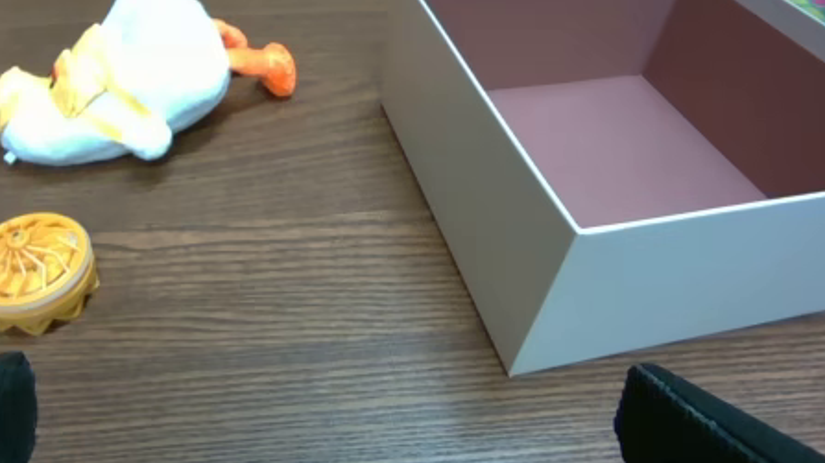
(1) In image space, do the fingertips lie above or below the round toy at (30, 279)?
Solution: below
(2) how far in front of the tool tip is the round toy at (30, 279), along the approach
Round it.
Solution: 13 cm
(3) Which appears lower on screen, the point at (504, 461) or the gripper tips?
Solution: the point at (504, 461)
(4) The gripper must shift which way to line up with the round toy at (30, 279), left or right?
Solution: left
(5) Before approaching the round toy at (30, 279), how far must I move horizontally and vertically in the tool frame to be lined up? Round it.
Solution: 12 cm left / 7 cm down
